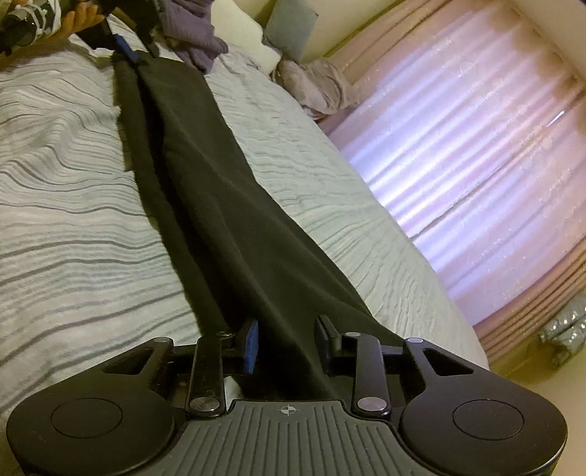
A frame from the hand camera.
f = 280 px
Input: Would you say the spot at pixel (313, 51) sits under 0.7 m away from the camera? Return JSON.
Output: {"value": false}
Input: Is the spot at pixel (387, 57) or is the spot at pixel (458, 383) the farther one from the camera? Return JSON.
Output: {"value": "spot at pixel (387, 57)"}
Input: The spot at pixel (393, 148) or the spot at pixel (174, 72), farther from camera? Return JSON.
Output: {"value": "spot at pixel (393, 148)"}
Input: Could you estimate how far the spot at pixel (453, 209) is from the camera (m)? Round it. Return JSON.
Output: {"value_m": 1.7}
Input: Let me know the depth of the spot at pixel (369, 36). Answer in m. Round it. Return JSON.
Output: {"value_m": 1.7}
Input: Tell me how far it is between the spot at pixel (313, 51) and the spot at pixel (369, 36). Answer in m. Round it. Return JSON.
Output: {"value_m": 0.5}
